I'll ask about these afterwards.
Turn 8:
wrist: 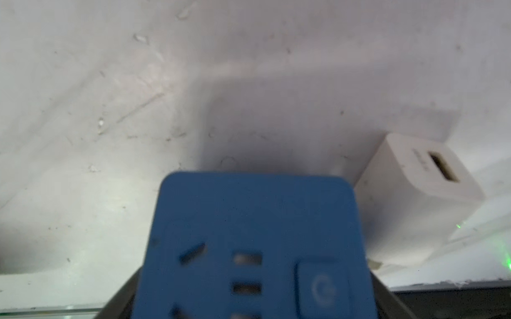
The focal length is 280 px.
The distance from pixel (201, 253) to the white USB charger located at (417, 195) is 0.062 m.
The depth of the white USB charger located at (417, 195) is 0.083 m.
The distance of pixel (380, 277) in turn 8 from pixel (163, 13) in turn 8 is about 0.185 m.
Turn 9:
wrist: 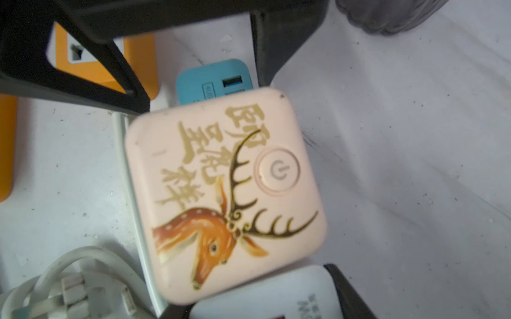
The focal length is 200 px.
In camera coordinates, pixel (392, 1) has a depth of 0.153 m.
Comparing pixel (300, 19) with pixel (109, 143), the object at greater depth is pixel (109, 143).
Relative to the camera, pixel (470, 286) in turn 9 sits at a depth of 0.149 m.
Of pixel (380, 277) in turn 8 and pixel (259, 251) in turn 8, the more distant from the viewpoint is pixel (380, 277) in turn 8.
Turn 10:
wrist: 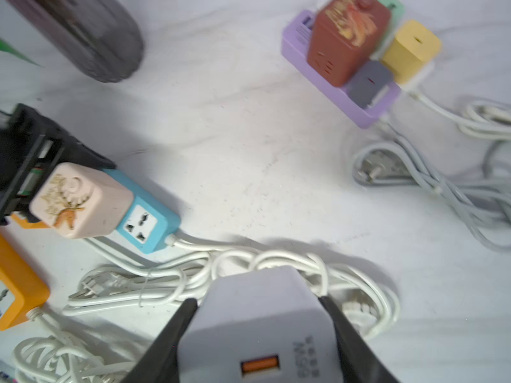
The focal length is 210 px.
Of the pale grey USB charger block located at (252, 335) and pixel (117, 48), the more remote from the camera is pixel (117, 48).
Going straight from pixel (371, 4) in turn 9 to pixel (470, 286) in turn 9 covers 0.222 m.
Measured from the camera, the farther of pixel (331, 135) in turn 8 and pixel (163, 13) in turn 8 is pixel (331, 135) in turn 8.
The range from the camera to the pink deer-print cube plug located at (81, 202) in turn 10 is 0.211 m.
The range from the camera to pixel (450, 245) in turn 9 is 0.153 m.
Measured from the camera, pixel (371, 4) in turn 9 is 0.161 m away.
